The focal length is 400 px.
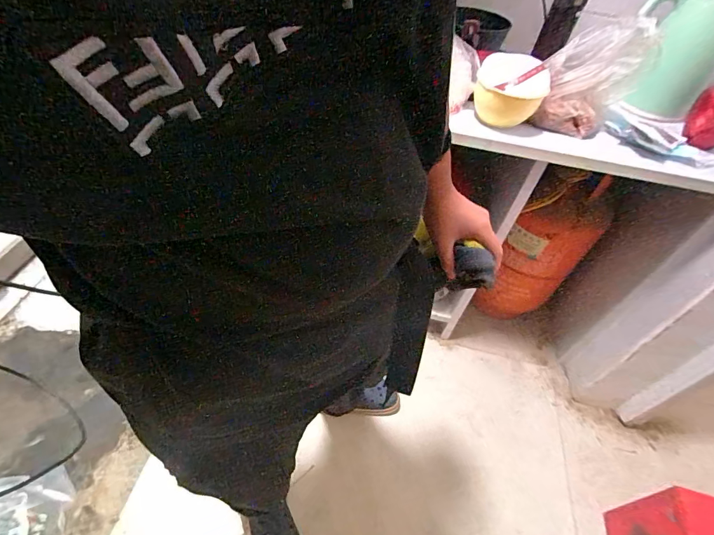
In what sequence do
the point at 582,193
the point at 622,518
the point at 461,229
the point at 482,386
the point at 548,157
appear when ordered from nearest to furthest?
1. the point at 461,229
2. the point at 548,157
3. the point at 622,518
4. the point at 582,193
5. the point at 482,386

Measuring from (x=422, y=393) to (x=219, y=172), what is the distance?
1.092 m

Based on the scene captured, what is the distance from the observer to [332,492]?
1041 millimetres

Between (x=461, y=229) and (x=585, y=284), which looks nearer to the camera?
(x=461, y=229)

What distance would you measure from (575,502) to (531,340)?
47.7cm

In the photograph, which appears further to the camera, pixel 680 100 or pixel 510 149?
pixel 680 100

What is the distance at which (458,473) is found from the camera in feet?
3.741

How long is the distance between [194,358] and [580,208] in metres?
1.179

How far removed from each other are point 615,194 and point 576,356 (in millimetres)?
522

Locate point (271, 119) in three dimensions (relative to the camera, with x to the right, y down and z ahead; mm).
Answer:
(-71, -121, 318)

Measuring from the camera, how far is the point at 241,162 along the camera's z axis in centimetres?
33.1

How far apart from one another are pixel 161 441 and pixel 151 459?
83.5 cm

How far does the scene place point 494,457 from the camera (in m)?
1.166

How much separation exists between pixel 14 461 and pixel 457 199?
4.074ft

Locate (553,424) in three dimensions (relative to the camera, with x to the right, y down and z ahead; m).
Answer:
(0.582, 0.470, 1.240)

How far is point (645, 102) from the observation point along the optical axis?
3.602ft

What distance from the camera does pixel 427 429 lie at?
3.976 feet

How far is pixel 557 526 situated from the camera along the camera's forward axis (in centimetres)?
105.7

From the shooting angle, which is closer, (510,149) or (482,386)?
(510,149)

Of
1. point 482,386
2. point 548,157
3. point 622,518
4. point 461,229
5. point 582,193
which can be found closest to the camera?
point 461,229

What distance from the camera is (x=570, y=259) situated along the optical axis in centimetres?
124.2

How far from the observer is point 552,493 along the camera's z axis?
1.105m

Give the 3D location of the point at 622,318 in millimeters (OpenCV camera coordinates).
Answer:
(750, 145, 1190)
